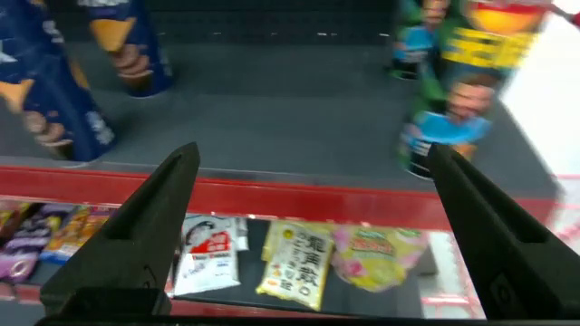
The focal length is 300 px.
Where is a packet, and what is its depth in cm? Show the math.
Pixel: (296, 266)
Edge pixels: (288, 299), (306, 228)
Size in pixels = sqrt((306 - 288)^2 + (299 - 228)^2) = 73 px
Real size ≈ 16.1 cm
Distance from the camera = focal length * real size / size in pixels = 300 * 16.1 / 73 = 66.2 cm
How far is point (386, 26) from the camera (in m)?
0.458
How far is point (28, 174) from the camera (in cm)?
31.0
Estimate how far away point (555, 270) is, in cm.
7.0
